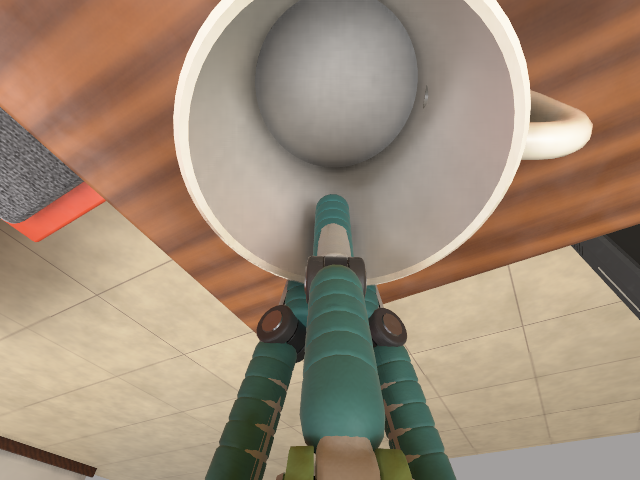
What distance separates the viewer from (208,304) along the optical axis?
157.5cm

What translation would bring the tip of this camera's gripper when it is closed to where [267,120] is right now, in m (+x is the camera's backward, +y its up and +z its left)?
(-0.032, 0.063, 0.032)

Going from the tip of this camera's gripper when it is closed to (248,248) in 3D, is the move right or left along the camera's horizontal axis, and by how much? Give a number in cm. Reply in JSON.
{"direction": "left", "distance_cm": 2.8}

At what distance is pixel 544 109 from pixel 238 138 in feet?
0.366

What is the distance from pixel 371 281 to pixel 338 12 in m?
0.116

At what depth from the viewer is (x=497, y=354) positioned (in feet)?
5.909

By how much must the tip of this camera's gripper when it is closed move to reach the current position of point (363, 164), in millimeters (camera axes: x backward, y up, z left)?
(-43, 43, -19)

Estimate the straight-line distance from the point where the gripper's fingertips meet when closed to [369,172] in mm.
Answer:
53

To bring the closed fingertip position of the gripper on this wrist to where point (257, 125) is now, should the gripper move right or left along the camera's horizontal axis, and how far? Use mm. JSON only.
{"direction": "left", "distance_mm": 35}

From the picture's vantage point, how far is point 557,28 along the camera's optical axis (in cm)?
21.8

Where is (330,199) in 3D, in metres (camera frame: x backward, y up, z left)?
(-0.124, 0.016, -0.004)

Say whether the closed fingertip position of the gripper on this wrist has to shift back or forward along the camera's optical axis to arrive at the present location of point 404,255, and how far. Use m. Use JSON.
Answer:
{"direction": "back", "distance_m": 0.021}

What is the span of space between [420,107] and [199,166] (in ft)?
0.359

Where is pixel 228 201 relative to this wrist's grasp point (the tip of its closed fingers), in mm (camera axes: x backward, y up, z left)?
(28, 14, 35)

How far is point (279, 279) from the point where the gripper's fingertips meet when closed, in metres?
0.261

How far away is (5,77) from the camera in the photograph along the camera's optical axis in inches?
9.66

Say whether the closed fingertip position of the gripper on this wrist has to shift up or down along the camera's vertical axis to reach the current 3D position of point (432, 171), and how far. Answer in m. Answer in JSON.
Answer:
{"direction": "up", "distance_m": 0.028}

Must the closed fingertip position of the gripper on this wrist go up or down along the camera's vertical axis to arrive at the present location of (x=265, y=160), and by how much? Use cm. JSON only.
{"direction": "up", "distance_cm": 3.8}

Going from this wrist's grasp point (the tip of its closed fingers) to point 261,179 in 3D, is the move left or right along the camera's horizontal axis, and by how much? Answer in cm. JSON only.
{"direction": "left", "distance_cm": 3.0}

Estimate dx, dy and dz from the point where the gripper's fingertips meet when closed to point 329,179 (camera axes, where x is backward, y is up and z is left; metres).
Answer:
(-0.036, 0.033, 0.000)
